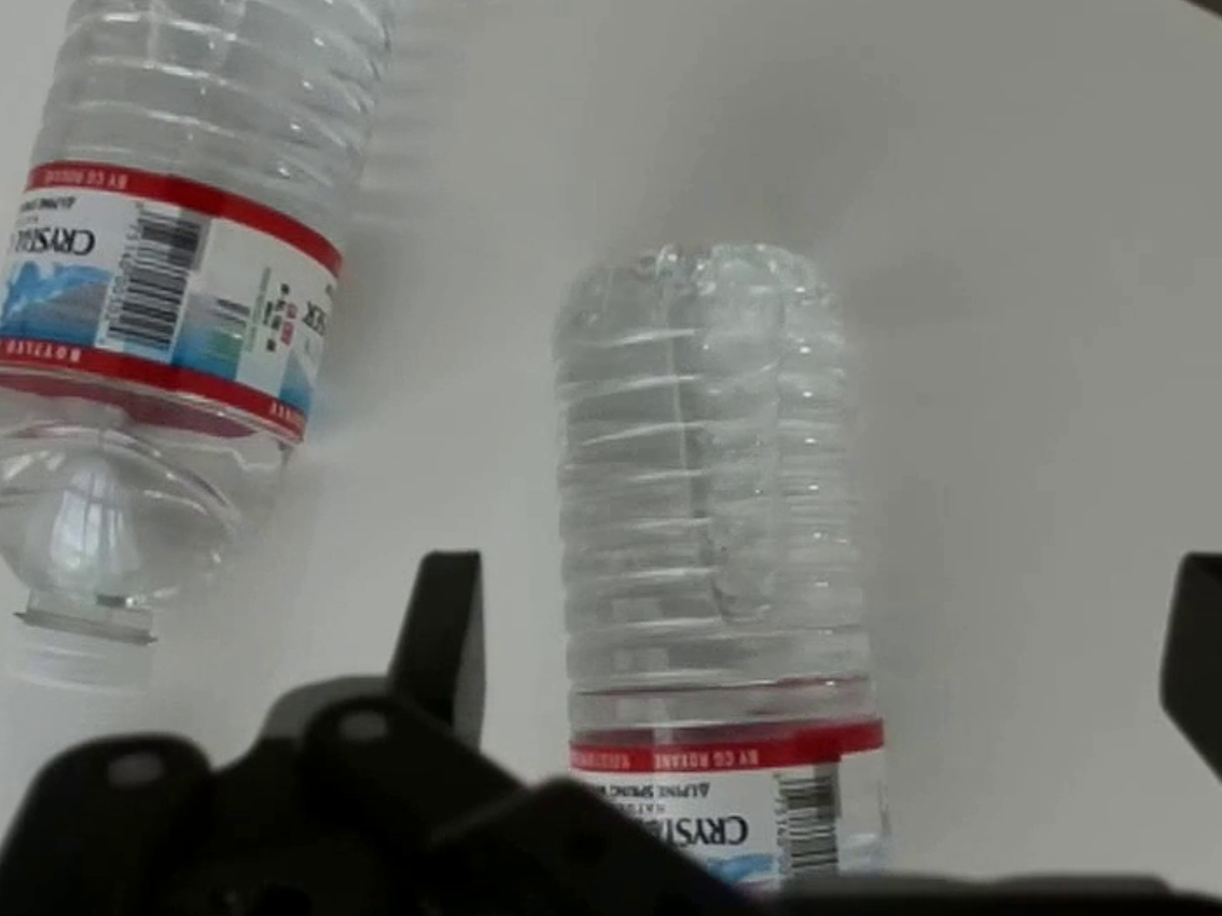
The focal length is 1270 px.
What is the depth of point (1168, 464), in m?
0.318
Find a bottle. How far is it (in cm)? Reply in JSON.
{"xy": [725, 720], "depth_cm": 24.2}
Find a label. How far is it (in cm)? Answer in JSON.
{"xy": [169, 280], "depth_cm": 24.4}
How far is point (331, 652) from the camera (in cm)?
29.4
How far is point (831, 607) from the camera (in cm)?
25.1
